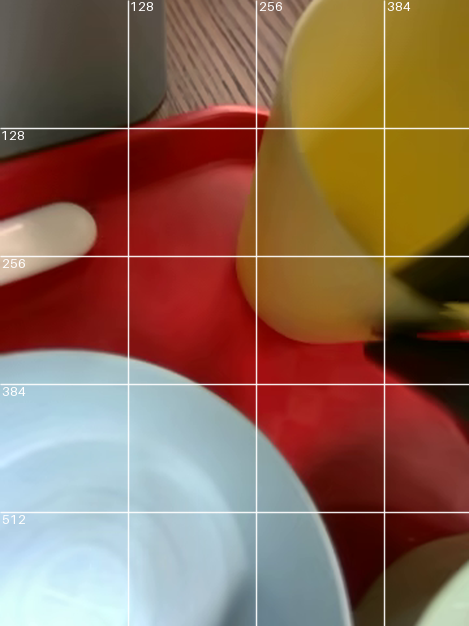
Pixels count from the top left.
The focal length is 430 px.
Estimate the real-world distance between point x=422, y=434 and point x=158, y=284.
approx 10.8 centimetres

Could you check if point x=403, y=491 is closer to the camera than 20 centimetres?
Yes.

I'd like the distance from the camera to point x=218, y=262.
Roughly 15.6 centimetres from the viewpoint.

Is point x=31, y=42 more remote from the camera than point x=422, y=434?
No.

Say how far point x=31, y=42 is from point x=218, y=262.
The distance is about 8.9 centimetres.

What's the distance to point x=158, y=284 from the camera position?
About 14.9 centimetres.

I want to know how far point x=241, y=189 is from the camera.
That's 16.9 centimetres.

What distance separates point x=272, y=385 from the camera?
Somewhere near 14.5 centimetres.

